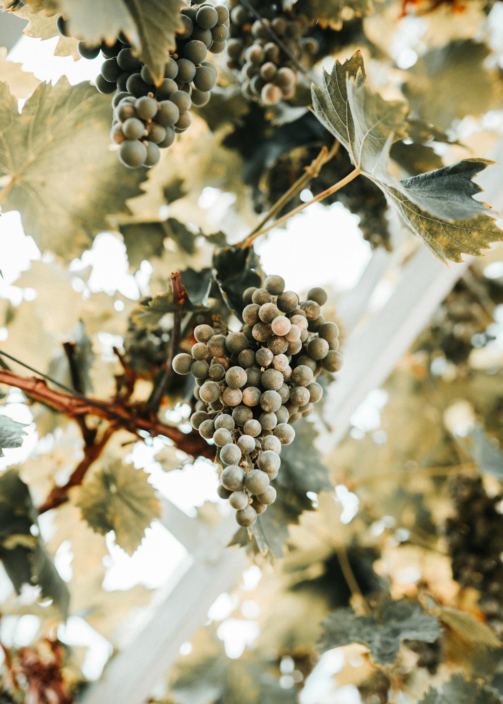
Looking at the yellowing leaf @ (119, 503) and the hanging bunch of grapes @ (259, 388), the camera sits closer to the hanging bunch of grapes.
The estimated depth of the thin twig @ (173, 347) from the camera is 42.2 centimetres.
Taking depth into account, the thin twig @ (173, 347) and the hanging bunch of grapes @ (259, 388) are 8.4 centimetres apart.
In this image, the depth of the serrated grape leaf @ (288, 495) is roughly 45.9 centimetres.
In camera coordinates, the grape stem @ (301, 208) has a depth of 40.3 centimetres.
Looking through the camera, point (11, 507) is about 48.3 centimetres away.
